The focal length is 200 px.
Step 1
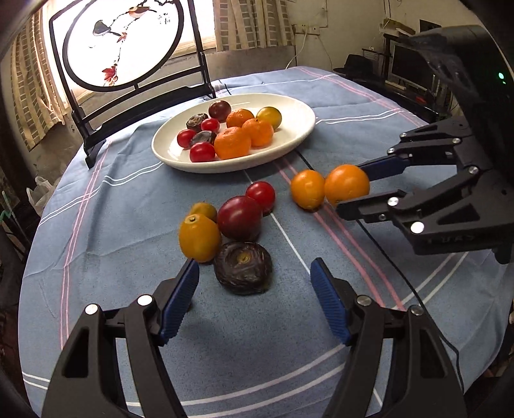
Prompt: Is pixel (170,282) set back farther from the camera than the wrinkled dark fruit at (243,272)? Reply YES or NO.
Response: NO.

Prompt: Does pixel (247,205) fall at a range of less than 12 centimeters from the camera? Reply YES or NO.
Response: NO.

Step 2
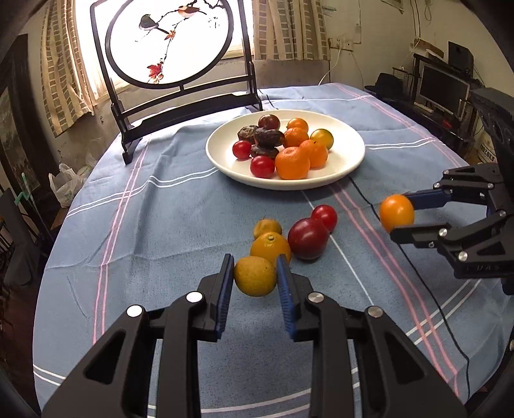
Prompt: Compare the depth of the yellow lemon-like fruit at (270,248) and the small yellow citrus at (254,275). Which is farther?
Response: yellow lemon-like fruit

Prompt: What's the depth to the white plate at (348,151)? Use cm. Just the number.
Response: 28.3

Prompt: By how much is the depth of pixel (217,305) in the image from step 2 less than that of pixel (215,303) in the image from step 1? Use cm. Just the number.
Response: 6.8

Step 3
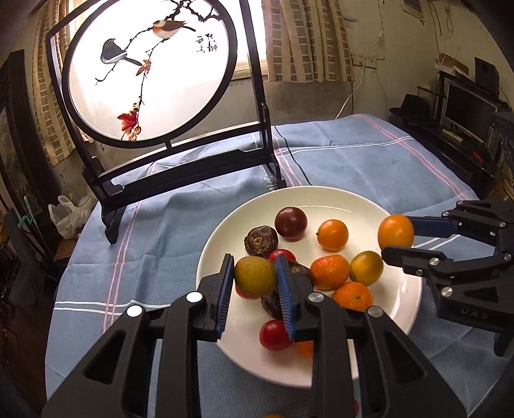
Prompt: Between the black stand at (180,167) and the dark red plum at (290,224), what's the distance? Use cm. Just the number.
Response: 22.8

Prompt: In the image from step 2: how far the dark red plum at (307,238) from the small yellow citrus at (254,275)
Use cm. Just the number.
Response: 7.6

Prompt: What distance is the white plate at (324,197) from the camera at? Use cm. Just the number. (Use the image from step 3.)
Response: 27.5

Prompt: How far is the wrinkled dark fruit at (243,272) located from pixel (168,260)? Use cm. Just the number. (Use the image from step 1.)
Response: 8.1

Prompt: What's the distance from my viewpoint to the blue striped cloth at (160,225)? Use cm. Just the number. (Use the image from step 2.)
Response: 23.3

